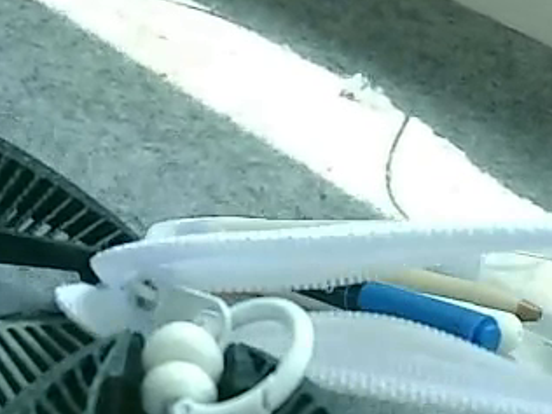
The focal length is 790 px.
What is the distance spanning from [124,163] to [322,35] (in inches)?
6.16

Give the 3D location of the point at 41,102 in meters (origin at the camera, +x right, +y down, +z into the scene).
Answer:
(-0.112, -0.050, 0.371)

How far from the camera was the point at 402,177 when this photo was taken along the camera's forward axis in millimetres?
389

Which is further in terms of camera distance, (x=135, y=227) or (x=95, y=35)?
(x=95, y=35)

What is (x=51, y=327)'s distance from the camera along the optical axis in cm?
13.7

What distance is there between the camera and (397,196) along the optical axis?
14.97 inches

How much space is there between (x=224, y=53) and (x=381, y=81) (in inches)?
3.45

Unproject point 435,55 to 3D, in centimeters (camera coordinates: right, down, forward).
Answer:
(9.2, -8.8, 46.2)

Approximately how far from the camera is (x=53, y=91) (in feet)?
1.236

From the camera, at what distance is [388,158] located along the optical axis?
0.396 meters

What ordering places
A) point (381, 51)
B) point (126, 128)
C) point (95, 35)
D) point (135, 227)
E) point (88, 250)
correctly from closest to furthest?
point (88, 250) → point (135, 227) → point (126, 128) → point (95, 35) → point (381, 51)

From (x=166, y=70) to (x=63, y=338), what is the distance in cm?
28.5

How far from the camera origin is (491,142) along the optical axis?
1.380 ft

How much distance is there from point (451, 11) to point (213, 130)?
0.196m

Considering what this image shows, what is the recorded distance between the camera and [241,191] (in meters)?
0.361

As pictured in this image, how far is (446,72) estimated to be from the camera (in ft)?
1.487

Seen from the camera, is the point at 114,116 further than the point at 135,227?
Yes

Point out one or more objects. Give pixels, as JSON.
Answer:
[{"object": "wooden pencil", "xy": [474, 294]}, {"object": "blue pen", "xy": [427, 313]}]
